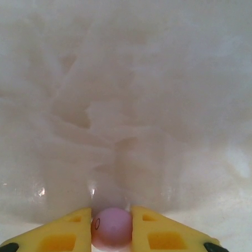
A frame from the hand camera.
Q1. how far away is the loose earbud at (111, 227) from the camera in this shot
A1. ~8.1 cm.

